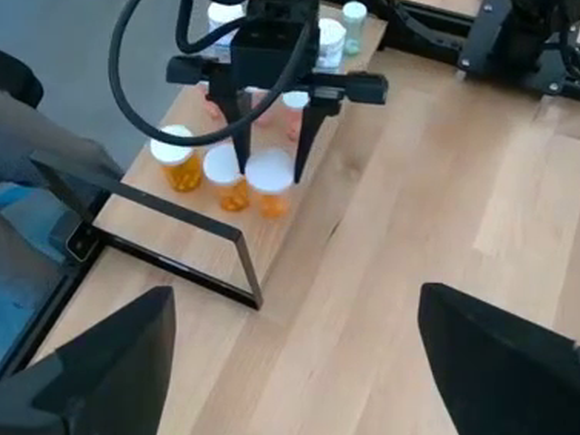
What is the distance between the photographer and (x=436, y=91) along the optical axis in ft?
2.179

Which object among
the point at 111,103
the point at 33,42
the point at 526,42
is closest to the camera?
the point at 526,42

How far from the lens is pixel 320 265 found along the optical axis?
21.79 inches

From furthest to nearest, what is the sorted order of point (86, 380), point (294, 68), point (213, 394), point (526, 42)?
point (526, 42) → point (213, 394) → point (294, 68) → point (86, 380)

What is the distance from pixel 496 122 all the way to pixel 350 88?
12.39 inches

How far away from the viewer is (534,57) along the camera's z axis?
630 mm

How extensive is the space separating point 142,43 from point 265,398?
173.3cm

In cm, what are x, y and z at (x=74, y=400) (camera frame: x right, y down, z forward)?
(-2.7, 2.3, 5.9)

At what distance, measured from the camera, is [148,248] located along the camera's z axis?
0.520m

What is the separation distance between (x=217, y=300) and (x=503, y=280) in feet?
1.002

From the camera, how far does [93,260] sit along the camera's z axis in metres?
0.564

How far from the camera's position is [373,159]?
0.617 meters

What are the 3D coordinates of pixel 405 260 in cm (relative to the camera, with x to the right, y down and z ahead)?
(12.5, 4.7, 55.4)

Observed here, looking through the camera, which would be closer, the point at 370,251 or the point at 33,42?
the point at 370,251

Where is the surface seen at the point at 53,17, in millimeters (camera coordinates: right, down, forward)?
(-993, -837, 2025)

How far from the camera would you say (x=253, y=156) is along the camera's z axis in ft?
1.517

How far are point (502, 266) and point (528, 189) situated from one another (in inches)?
4.18

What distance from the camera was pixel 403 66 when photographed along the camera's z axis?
68.5 centimetres

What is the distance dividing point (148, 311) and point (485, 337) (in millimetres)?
59

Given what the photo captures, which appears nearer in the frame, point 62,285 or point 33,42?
point 62,285

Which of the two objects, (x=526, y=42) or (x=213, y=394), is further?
(x=526, y=42)

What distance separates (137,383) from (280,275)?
0.471 metres

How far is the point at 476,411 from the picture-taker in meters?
0.090
